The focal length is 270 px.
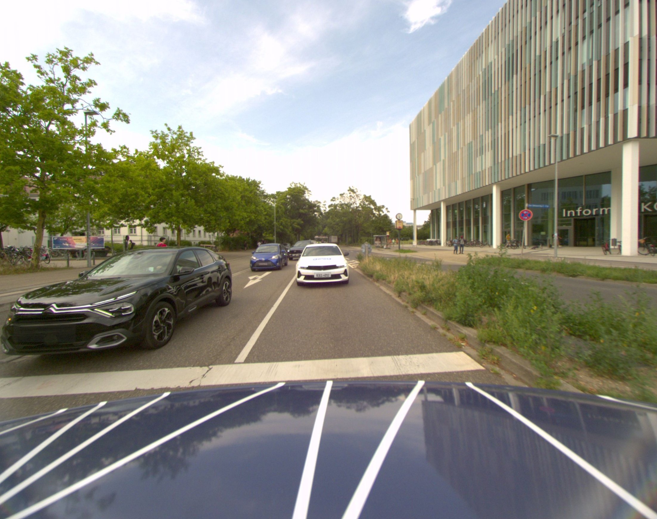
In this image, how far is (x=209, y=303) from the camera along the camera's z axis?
19.0 ft

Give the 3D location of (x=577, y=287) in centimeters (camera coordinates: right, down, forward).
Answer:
(861, 94, 938)

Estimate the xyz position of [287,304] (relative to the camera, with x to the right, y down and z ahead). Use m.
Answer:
(-1.10, 1.18, 7.30)

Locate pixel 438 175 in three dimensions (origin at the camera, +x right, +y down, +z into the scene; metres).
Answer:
(19.55, -14.98, 47.54)

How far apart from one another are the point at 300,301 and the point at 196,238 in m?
61.8

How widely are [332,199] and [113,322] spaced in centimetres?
7056

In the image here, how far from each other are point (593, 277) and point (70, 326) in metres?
15.1

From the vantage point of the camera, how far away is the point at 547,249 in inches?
1100

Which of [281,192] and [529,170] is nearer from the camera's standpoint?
[529,170]

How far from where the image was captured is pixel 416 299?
6236 millimetres

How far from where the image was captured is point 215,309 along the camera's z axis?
6511 mm

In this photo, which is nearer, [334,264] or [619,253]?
[334,264]

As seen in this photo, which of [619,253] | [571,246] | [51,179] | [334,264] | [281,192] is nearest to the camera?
[334,264]

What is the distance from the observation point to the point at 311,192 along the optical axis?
62.8 meters

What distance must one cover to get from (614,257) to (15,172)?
3180cm

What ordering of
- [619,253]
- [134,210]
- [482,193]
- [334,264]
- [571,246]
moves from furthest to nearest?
[482,193], [571,246], [134,210], [619,253], [334,264]

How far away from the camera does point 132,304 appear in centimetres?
382

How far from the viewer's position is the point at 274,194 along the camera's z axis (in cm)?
6625

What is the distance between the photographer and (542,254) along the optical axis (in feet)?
74.8

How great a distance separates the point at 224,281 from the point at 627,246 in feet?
88.3

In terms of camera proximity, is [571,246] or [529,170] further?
[571,246]

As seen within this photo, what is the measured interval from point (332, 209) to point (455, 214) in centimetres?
3353

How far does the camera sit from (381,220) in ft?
244
